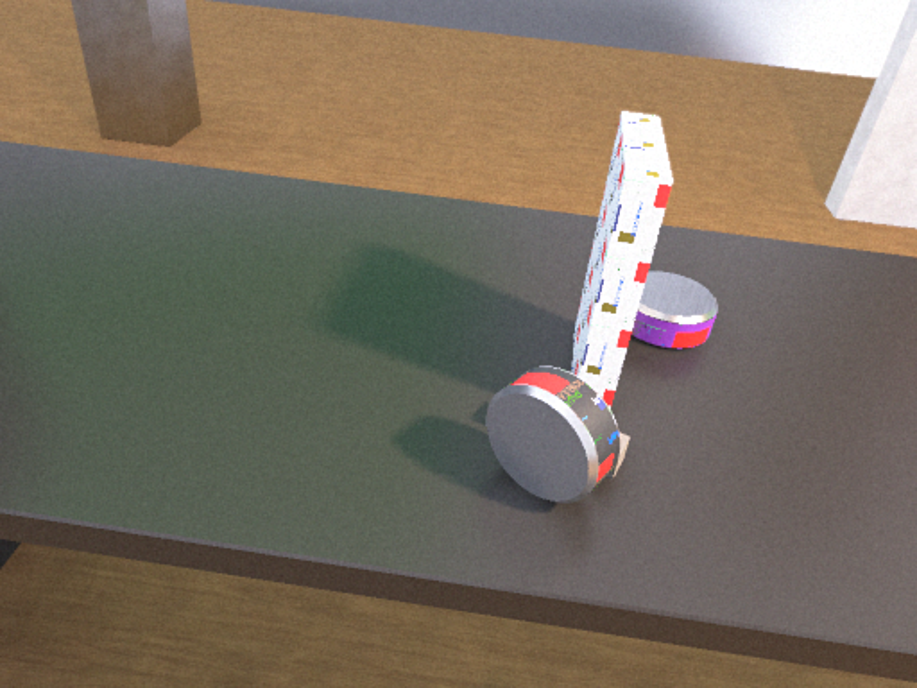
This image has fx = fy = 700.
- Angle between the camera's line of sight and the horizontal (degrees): 36
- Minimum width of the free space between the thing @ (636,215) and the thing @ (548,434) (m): 0.049
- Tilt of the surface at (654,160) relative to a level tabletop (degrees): 0
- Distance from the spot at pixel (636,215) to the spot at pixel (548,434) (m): 0.144
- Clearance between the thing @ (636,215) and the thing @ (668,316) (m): 0.018
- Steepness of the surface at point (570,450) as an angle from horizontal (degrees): 90
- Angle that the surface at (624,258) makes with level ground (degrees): 90
